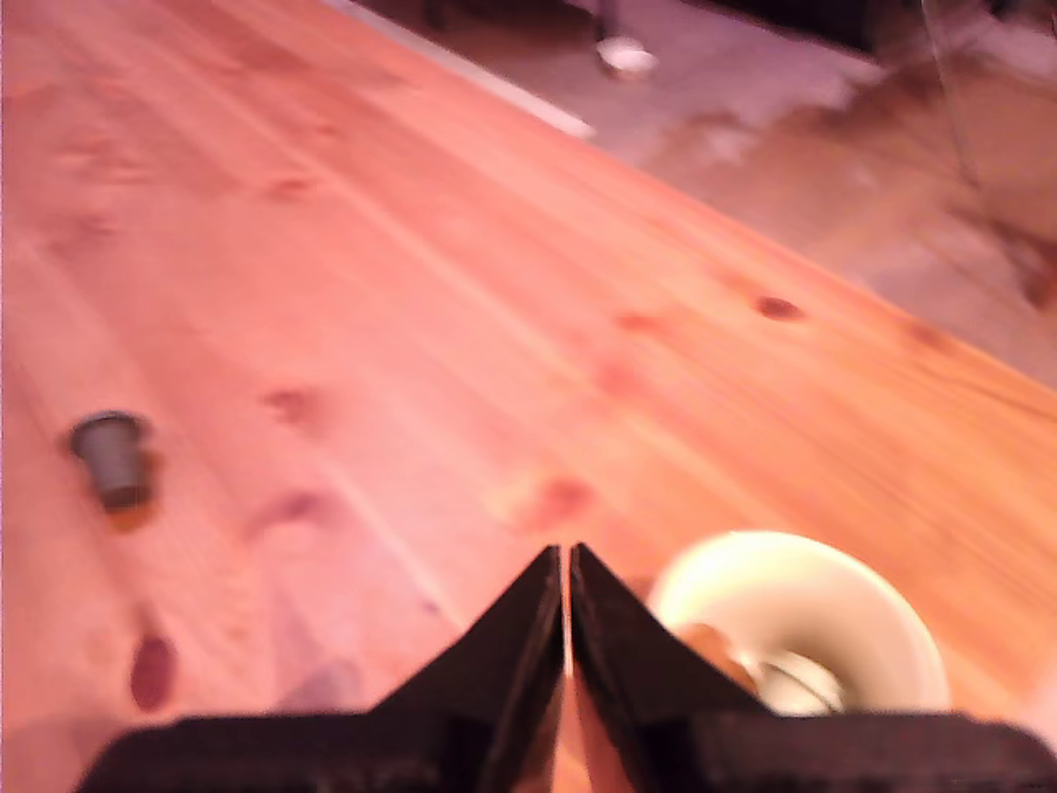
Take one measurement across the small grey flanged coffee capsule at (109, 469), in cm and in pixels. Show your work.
Real size ~ 4.6 cm
Opposite edges: (106, 411), (112, 509)
Size in pixels = sqrt((112 - 106)**2 + (509 - 411)**2) = 98 px
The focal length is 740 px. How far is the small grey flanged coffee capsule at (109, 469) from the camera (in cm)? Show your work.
Depth = focal length * real size / size in pixels = 740 * 4.6 / 98 = 34.7 cm
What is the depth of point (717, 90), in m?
2.13
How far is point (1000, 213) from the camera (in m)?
1.68
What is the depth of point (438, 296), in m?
0.46
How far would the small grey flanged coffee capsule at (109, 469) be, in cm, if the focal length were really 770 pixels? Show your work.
Depth = focal length * real size / size in pixels = 770 * 4.6 / 98 = 36.1 cm
